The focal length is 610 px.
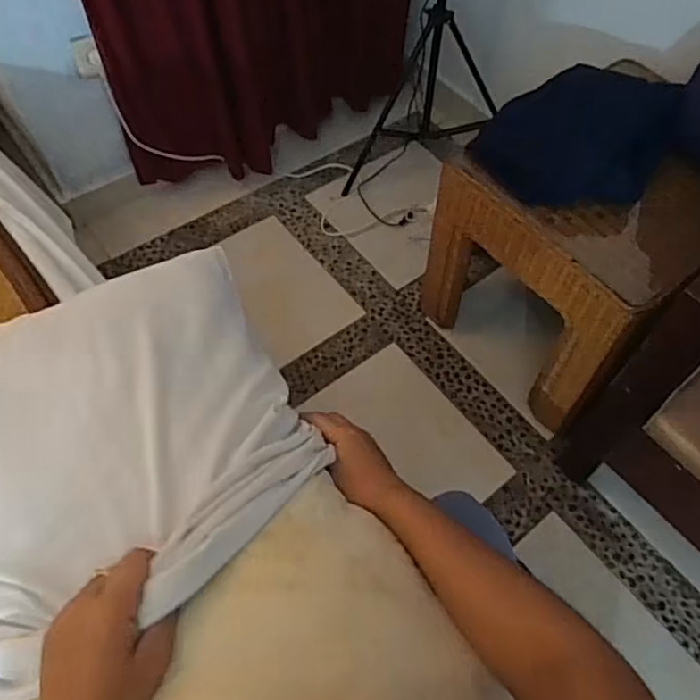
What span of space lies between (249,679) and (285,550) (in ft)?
0.295

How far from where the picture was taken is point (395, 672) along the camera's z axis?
451 millimetres

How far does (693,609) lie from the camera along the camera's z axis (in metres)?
1.099

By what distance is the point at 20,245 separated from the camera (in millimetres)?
867

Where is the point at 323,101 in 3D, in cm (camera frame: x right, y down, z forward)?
(-6.9, -72.2, 174.0)

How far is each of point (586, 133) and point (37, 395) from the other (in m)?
0.965

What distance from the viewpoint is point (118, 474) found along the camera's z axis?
20.51 inches

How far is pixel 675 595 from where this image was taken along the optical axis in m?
1.118

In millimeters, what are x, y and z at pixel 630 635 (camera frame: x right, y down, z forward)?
(509, 510, 1086)

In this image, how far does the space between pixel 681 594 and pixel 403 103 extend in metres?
1.356

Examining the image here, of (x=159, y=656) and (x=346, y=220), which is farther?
(x=346, y=220)

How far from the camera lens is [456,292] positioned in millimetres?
1323

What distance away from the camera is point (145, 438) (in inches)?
21.13

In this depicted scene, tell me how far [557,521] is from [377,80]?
1.329 m

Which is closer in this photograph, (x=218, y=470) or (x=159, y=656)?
(x=159, y=656)

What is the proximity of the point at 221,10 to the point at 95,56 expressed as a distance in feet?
0.972

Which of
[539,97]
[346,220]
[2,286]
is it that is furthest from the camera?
[346,220]

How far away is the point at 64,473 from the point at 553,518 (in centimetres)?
95.0

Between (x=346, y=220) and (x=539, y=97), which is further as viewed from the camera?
(x=346, y=220)

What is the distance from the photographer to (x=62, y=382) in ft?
1.871

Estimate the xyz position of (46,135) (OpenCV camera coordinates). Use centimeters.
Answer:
(-68.1, -49.3, 143.0)

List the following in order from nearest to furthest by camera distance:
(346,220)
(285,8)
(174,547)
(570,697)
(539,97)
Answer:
1. (570,697)
2. (174,547)
3. (539,97)
4. (285,8)
5. (346,220)

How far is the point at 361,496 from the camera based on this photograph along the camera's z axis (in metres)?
0.579
